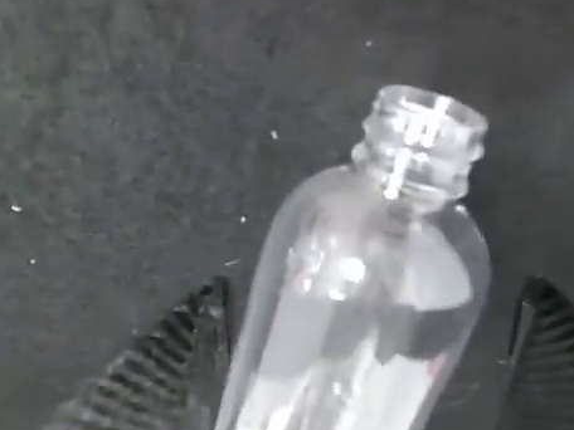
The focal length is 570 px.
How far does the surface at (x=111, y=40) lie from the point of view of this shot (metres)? approx. 0.110m
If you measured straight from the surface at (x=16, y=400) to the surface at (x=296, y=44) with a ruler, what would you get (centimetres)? approx. 12.3cm
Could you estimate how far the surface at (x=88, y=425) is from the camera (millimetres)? approx. 87mm
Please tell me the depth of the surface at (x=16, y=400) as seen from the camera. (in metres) approx. 0.159m
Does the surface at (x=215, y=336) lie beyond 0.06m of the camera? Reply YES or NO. YES
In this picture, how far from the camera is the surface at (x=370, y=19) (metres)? approx. 0.106m
